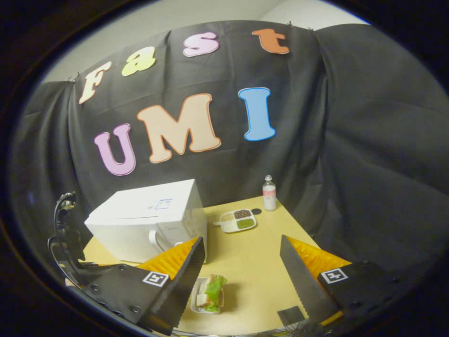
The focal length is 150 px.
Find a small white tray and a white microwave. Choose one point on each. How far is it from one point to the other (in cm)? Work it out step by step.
Small white tray: at (228, 225), depth ≈ 60.3 cm
White microwave: at (150, 217), depth ≈ 34.2 cm
Offset across the image ≈ 21.8 cm
Depth offset = 60.3 - 34.2 = 26.1 cm
Straight-line distance = √(offset across the image² + depth offset²) = √(21.8² + 26.1²) = 34.0 cm
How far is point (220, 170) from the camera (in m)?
0.71
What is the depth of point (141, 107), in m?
0.53
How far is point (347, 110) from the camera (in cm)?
54.3
